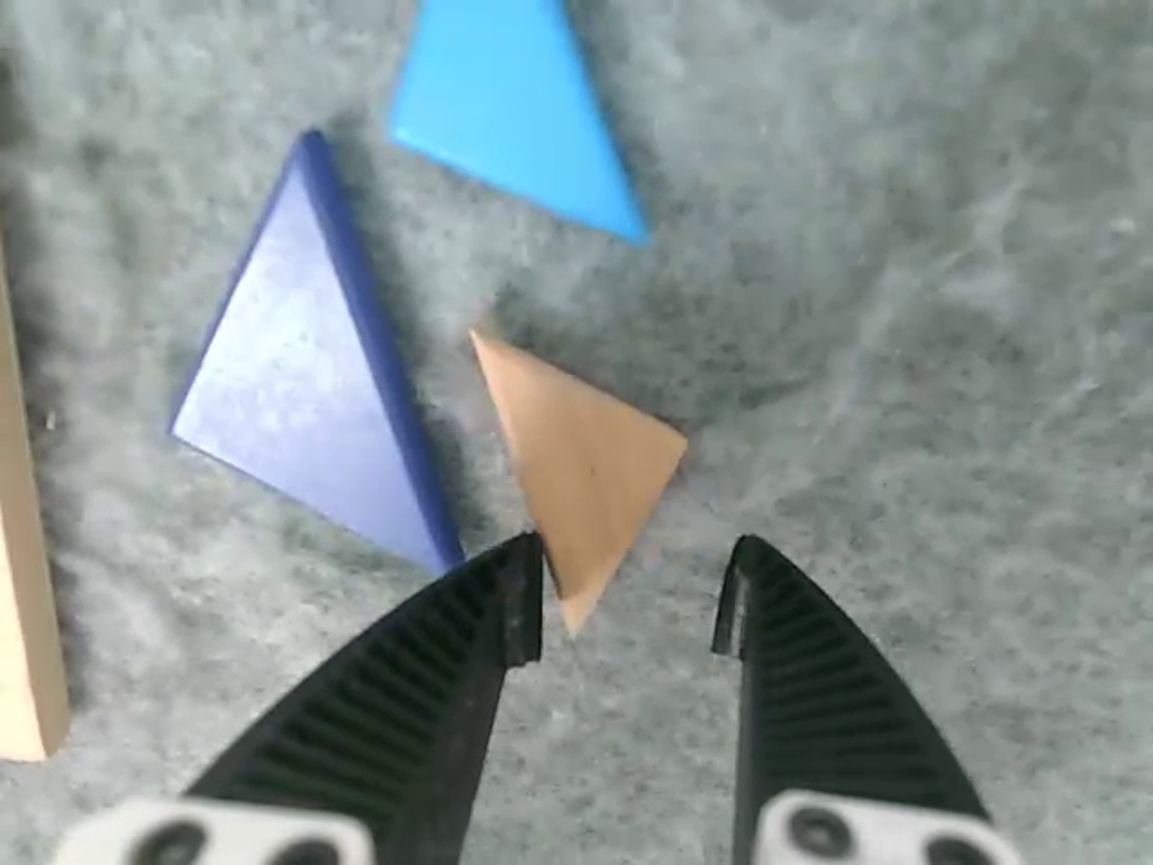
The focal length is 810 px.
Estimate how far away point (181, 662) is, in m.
0.148
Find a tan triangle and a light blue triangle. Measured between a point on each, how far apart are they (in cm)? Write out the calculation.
Tan triangle: at (582, 460), depth ≈ 11.9 cm
Light blue triangle: at (508, 105), depth ≈ 9.8 cm
Offset across the image ≈ 4.4 cm
Depth offset = 11.9 − 9.8 = 2.1 cm
Distance = √(offset across the image² + depth offset²) = √(4.4² + 2.1²) = 4.9 cm
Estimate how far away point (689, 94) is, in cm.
10.3
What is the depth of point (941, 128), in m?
0.104
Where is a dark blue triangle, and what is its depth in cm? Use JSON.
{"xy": [316, 379], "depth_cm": 11.5}
